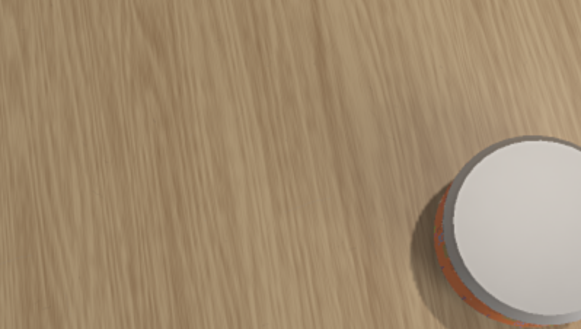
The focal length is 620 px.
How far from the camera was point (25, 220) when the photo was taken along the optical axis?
31.8cm

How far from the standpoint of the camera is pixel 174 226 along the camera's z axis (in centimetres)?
31.2

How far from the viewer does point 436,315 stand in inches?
11.42

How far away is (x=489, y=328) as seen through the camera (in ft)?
0.940

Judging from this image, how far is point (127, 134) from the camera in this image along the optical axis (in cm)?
32.8

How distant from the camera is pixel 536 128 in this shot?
31.3 cm

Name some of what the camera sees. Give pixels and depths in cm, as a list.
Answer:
- can [536, 232]: 26.3 cm

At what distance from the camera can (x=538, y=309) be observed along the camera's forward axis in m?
0.254
